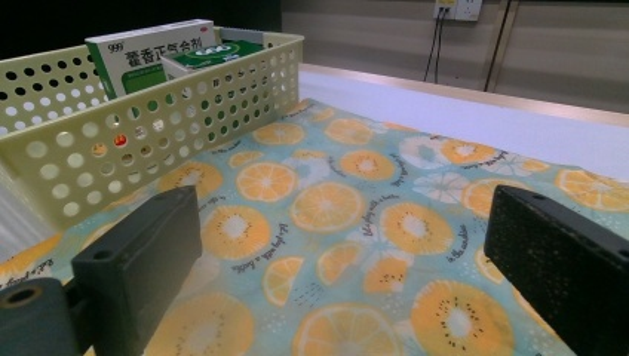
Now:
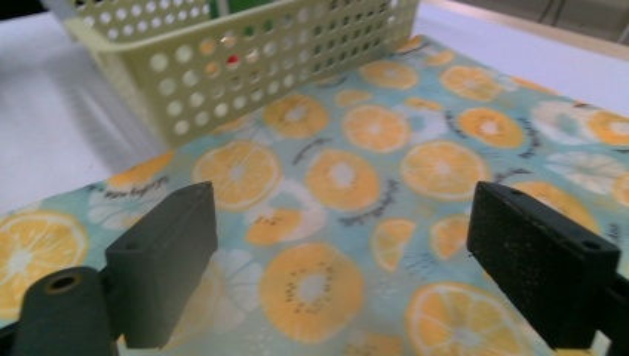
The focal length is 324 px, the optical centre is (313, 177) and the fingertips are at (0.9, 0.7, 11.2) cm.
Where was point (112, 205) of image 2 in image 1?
out of view
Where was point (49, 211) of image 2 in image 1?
out of view
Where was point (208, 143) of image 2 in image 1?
[100, 219]
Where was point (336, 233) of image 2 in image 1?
[228, 281]
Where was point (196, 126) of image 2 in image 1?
[88, 206]
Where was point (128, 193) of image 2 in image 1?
[4, 284]
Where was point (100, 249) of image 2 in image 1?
out of view
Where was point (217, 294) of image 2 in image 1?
out of view
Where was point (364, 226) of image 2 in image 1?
[255, 269]
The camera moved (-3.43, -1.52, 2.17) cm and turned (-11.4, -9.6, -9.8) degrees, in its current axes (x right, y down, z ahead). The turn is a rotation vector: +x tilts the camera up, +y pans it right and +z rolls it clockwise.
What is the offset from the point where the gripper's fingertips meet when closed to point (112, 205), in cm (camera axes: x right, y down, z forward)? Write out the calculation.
Same point in image 1: out of view, so can't triangulate
Depth ≈ 17.4 cm
Right of the camera = (x − centre x) × depth ÷ focal length = (112 − 313) × 17.4 ÷ 324 = -10.8 cm
Down from the camera = (y − centre y) × depth ÷ focal length = (205 − 177) × 17.4 ÷ 324 = 1.5 cm
Offset = (right, down, depth) − fingertips = (-10.8, 1.5, 17.4) − (0.9, 0.7, 11.2) = (-11.7, 0.8, 6.2) cm
Between the fingers? no
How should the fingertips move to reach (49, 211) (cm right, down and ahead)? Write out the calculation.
Same point in image 1: out of view, so can't triangulate
Depth ≈ 16.4 cm
Right of the camera ≈ -13.6 cm
Down from the camera ≈ 1.7 cm
Offset = (right, down, depth) − fingertips = (-13.6, 1.7, 16.4) − (0.9, 0.7, 11.2) = (-14.5, 1.0, 5.2) cm
Between the fingers? no
